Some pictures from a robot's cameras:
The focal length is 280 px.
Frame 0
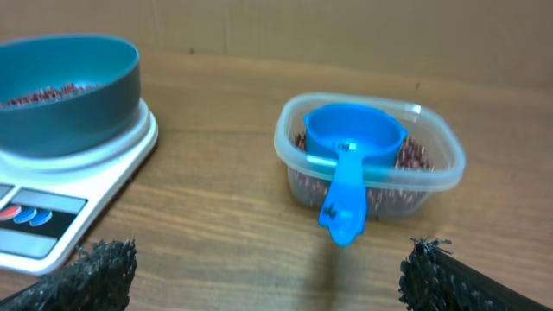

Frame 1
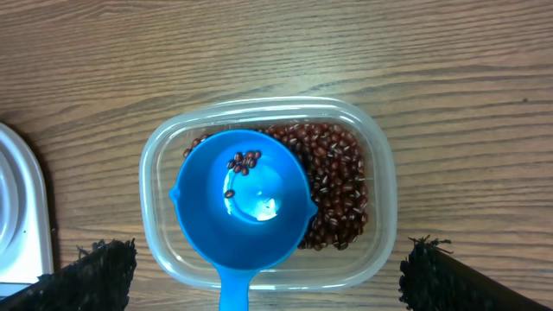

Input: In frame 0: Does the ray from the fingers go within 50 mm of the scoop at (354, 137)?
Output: no
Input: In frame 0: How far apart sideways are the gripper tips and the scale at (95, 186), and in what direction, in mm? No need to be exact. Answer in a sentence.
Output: In the left-right direction, the scale at (95, 186) is displaced from the claw by 164 mm to the left.
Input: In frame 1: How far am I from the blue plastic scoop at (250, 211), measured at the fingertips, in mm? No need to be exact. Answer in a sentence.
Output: The separation between the fingertips and the blue plastic scoop at (250, 211) measures 128 mm.
